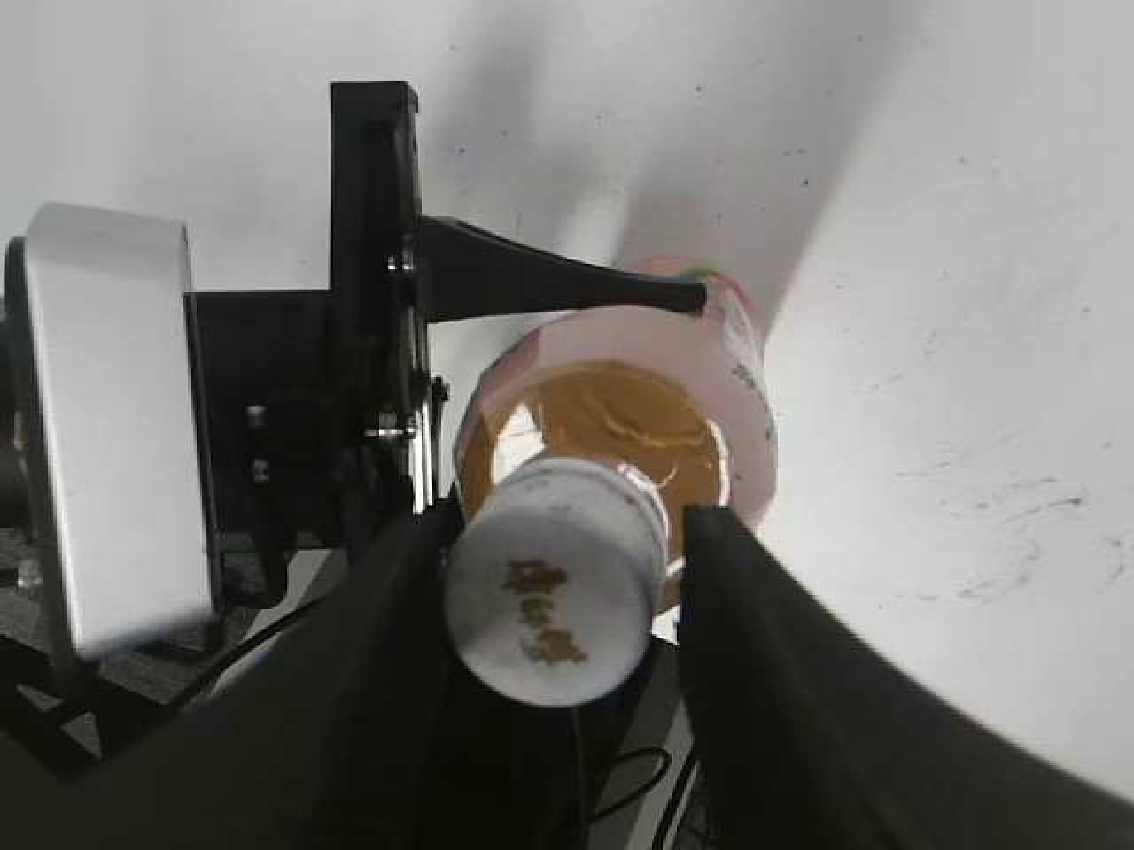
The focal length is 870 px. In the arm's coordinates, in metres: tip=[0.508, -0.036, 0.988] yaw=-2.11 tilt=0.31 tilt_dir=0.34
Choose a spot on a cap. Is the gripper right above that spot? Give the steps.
Cap: at (551, 594)
Where the gripper would land: (563, 574)
Offset right in the image ≈ 0.000 m
Offset up in the image ≈ 0.001 m
Image right, in the arm's axes = (cos(yaw), sin(yaw)) = (cos(-2.11), sin(-2.11)) = (-0.513, -0.858)
Image up, in the arm's axes = (-sin(yaw), cos(yaw)) = (0.858, -0.513)
Move = offset right × image right + offset up × image up = 0.000 × (-0.513, -0.858) + 0.001 × (0.858, -0.513) = (0.001, -0.001) m
Goal = tip + move = (0.508, -0.036) + (0.001, -0.001) = (0.509, -0.037) m
Length of the move = √(0.001² + (-0.001)²) = 0.001 m
Lined up (within 0.02 m)? 0.001 < 0.02, so yes
